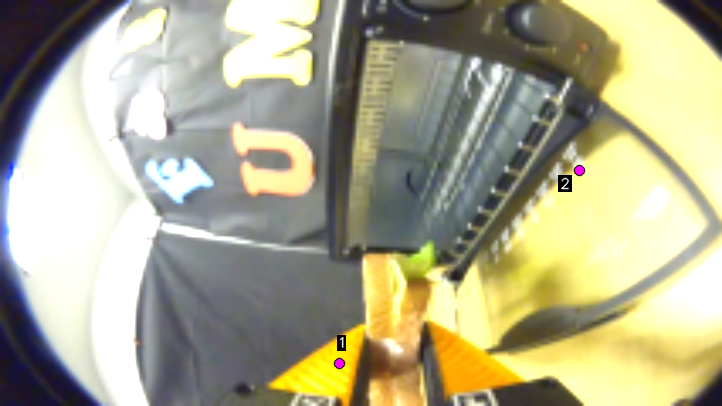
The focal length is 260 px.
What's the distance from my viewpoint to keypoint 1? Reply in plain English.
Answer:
From the viewpoint of this photo, keypoint 1 is 91 mm away.
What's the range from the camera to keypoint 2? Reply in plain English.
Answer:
Looking through the camera, keypoint 2 is about 182 mm away.
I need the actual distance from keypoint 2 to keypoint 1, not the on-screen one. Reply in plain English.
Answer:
The real-world distance between keypoint 2 and keypoint 1 is approximately 260 mm.
